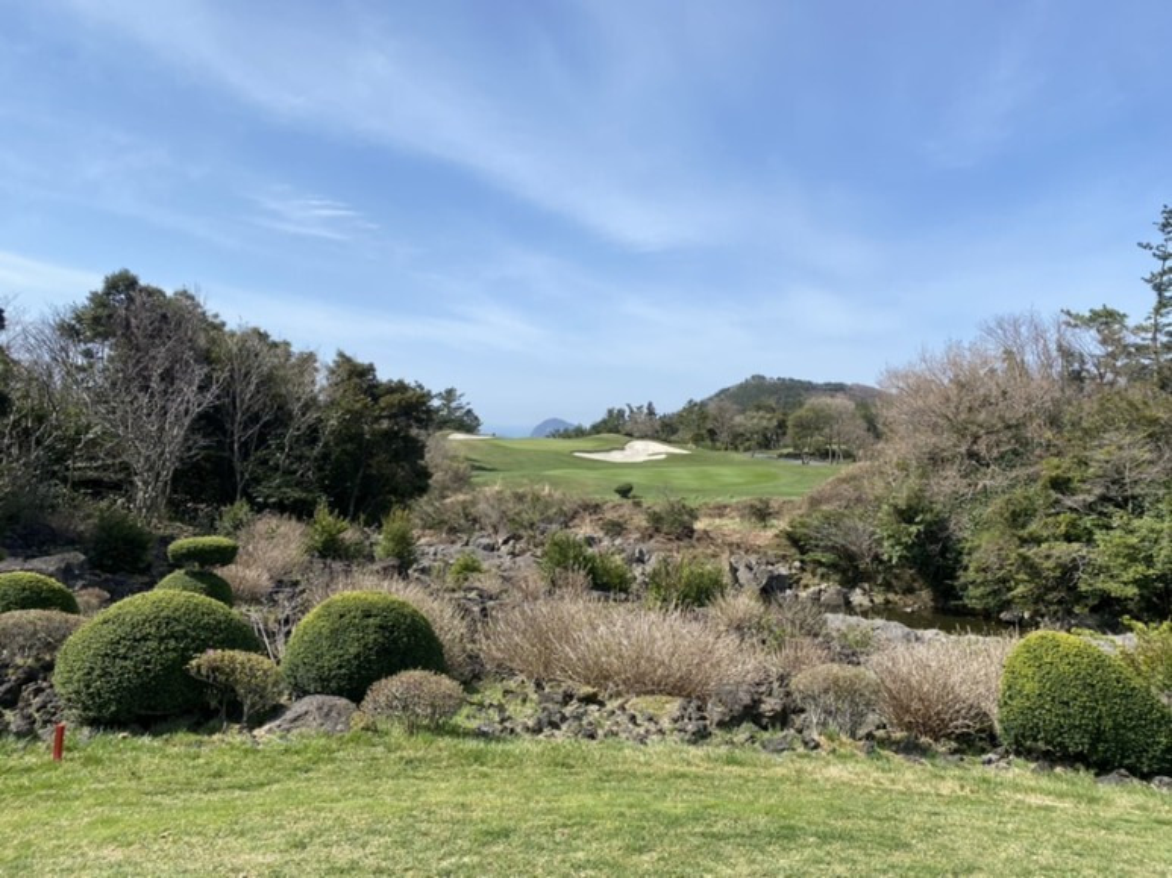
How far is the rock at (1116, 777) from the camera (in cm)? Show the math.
Endpoints: (1097, 779), (1134, 776)
Physical size ≈ 30.7 cm
Apparent size = √((1134 − 1097)² + (779 − 776)²) = 37 px
Focal length ≈ 760 px
Depth = focal length × physical size / apparent size = 760 × 30.7 / 37 = 630.6 cm
